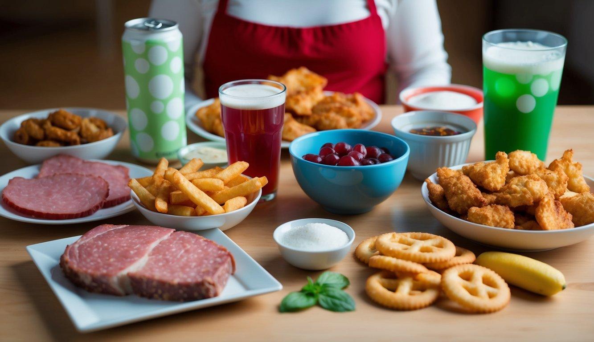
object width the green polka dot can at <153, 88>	7.1 centimeters.
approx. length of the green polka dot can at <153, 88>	17.8 centimeters.
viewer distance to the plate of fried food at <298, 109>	124.6 centimeters.
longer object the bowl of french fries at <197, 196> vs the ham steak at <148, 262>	The ham steak.
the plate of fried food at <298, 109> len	26.4 centimeters.
